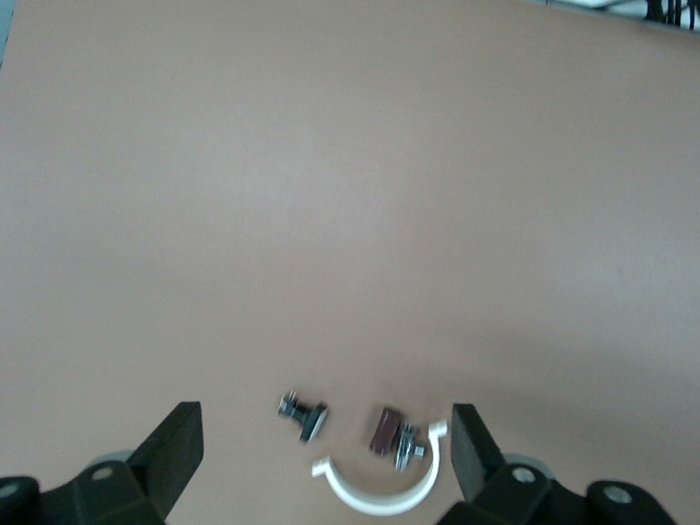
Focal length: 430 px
> Estimate the distance between the camera and the point at column 641, row 196. (in centimetres) Digits only.
54.4
> Is distance camera to the point at column 220, row 478 smaller than 40 centimetres? (Y/N)
N
> Could you estimate how far the point at column 646, row 280 is from the camera? (in centimetres) Digits only.
54.7
> Estimate how far the point at column 646, row 280 lies from the point at column 260, row 206 in the physical scene. (in centimetres) Digits only.
52.8
> quick q: the point at column 225, row 126 under 40 centimetres from the cam? (Y/N)
N
> If you stretched a string from the point at column 502, row 270 straight to the point at column 641, row 196, how long would it be? (in centimetres) Digits only.
19.9
